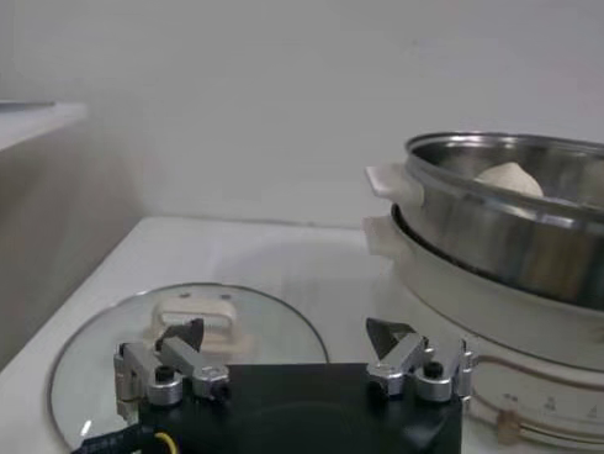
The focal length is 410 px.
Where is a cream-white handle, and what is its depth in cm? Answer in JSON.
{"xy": [393, 185], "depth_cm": 37.9}
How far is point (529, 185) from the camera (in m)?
0.44
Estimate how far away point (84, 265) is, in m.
0.83
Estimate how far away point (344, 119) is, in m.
0.68
